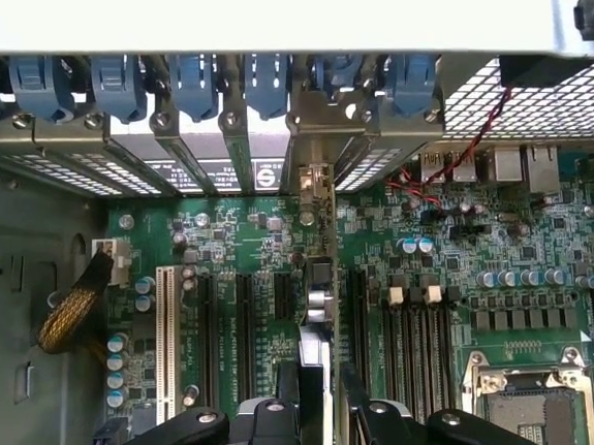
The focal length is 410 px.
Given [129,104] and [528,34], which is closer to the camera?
[528,34]

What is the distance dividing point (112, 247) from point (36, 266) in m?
0.04

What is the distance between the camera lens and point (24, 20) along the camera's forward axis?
0.08m

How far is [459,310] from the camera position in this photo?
23.4 cm

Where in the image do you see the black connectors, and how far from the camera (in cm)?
(245, 318), 22.2 cm

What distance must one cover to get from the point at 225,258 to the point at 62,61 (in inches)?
5.43

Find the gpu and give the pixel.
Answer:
[314, 308]

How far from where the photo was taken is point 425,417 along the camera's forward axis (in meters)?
0.22

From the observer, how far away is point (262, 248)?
0.750 ft

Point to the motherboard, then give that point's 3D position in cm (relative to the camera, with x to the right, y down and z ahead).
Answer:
(255, 241), at (-2.3, 1.0, 22.9)

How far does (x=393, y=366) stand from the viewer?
8.90 inches

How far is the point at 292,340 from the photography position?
0.22 m

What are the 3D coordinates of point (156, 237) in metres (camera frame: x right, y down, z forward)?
(-0.078, 0.009, 0.224)

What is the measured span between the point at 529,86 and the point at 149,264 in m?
0.19

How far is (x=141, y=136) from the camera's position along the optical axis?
12.2 centimetres

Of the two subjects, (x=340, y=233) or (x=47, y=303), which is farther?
(x=340, y=233)

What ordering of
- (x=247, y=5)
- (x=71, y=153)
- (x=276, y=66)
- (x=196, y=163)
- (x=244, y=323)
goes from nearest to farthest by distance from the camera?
(x=247, y=5) → (x=276, y=66) → (x=71, y=153) → (x=196, y=163) → (x=244, y=323)

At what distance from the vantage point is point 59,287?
0.18 m

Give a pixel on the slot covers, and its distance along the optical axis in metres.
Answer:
[114,171], 0.159 metres

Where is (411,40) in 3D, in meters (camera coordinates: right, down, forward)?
(0.023, -0.037, 0.083)

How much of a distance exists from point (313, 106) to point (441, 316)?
15.5 centimetres
